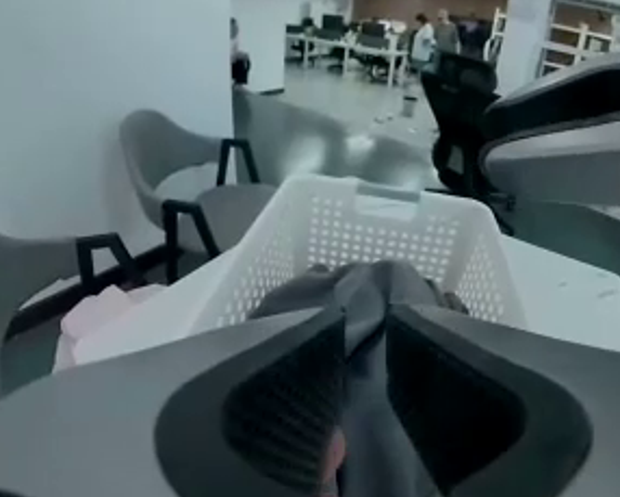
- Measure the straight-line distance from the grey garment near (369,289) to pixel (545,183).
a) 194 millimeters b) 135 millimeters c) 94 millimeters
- a
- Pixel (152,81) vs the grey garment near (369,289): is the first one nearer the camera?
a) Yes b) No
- b
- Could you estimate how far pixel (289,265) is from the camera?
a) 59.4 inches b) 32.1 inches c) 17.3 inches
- c
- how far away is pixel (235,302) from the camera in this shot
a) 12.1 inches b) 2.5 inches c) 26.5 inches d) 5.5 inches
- a
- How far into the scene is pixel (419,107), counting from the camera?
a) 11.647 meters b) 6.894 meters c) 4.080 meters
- c
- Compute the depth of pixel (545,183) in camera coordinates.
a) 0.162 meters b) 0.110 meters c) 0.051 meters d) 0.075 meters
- b
